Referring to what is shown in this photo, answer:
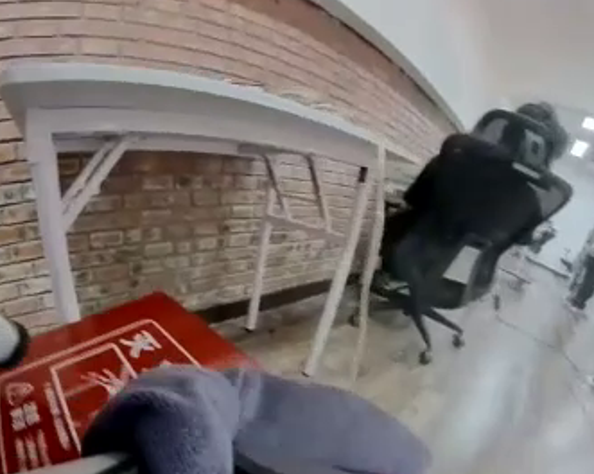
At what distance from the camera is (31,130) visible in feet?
0.719

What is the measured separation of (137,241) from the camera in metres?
0.812

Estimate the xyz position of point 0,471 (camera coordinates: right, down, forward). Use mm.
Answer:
(-129, 102, 41)

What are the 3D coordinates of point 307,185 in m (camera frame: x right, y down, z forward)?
(0.054, -0.244, 1.376)

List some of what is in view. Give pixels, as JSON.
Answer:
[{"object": "black office chair", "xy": [454, 234]}]

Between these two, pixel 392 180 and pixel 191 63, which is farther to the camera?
pixel 392 180

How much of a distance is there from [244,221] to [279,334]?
0.516 meters

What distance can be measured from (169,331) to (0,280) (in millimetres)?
804

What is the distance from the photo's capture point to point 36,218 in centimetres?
55.3

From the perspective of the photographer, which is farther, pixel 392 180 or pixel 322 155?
pixel 392 180

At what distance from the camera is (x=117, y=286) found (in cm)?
78.0

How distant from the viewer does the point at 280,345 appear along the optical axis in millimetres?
1083

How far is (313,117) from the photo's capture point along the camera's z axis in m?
0.398

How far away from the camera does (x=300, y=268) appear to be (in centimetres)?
151.1

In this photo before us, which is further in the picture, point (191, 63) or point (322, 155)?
point (191, 63)

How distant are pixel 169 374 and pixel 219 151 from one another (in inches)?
32.76

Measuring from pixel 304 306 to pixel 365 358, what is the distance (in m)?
0.471

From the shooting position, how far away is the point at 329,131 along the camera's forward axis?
1.581ft
